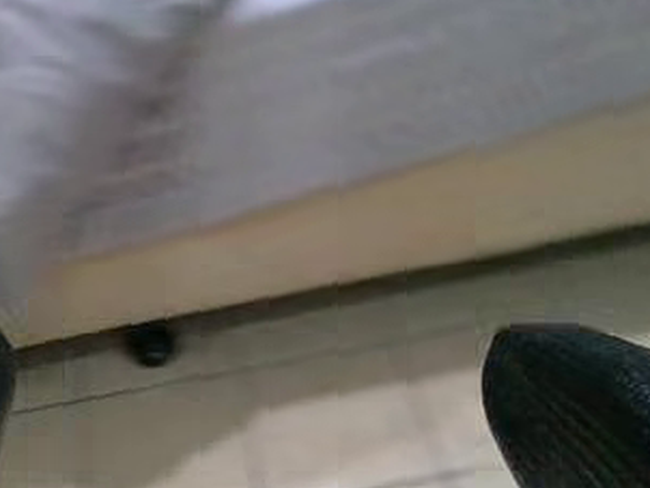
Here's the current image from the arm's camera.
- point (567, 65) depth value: 829 millimetres
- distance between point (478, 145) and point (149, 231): 319 millimetres
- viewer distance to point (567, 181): 918 millimetres
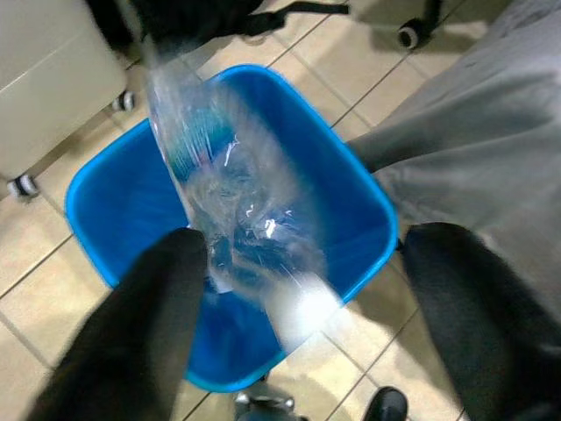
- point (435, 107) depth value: 371 millimetres
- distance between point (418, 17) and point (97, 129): 749 millimetres
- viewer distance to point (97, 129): 710 millimetres
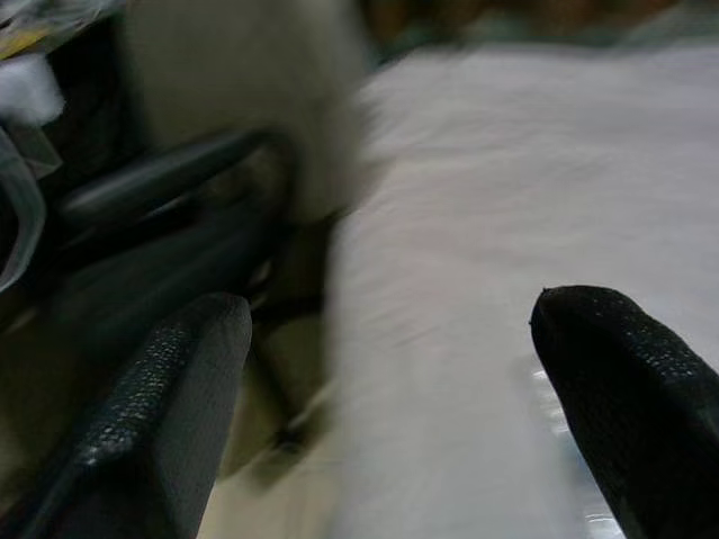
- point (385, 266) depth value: 533 millimetres
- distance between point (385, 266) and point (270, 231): 264 millimetres
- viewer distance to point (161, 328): 77 millimetres
